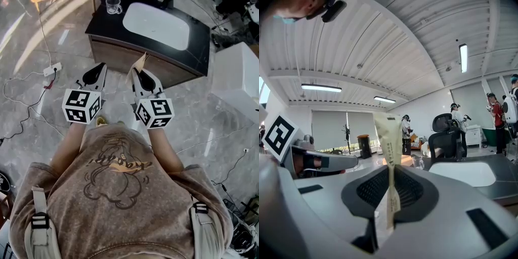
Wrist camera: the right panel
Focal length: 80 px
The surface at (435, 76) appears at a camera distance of 215 cm.
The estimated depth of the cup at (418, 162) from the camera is 52 cm.
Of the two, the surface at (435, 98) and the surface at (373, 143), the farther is the surface at (373, 143).
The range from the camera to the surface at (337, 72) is 156 cm.
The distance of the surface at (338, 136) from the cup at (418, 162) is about 402 cm.
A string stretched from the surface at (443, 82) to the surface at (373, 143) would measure 484 cm.
